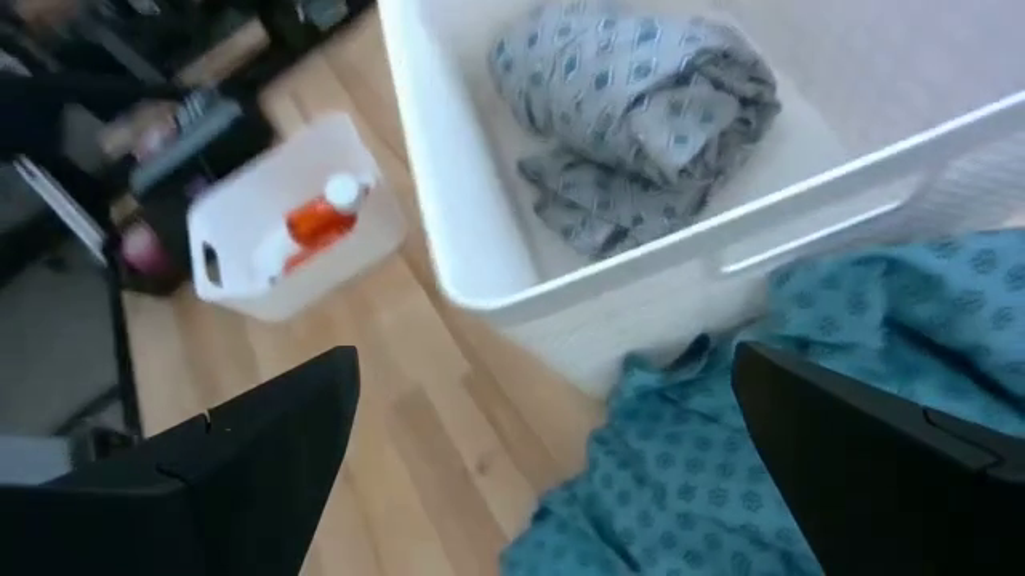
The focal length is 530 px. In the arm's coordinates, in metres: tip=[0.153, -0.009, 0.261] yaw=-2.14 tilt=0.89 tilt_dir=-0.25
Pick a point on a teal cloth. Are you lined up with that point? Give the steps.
Teal cloth: at (705, 452)
Spot straight below the gripper: (666, 484)
Gap right in the picture ≈ 0.021 m
Gap up in the picture ≈ 0.015 m
Picture right, in the arm's axes = (cos(yaw), sin(yaw)) = (cos(-2.14), sin(-2.14)) = (-0.539, -0.842)
Picture up, in the arm's axes = (-sin(yaw), cos(yaw)) = (0.842, -0.539)
Move = gap right × picture right + gap up × picture up = 0.021 × (-0.539, -0.842) + 0.015 × (0.842, -0.539) = (0.001, -0.026) m
Target = tip + move = (0.153, -0.009) + (0.001, -0.026) = (0.154, -0.035) m
Distance to move = √(0.001² + (-0.026)²) = 0.026 m
Lined up (within 0.02 m)? 0.026 ≥ 0.02, so no
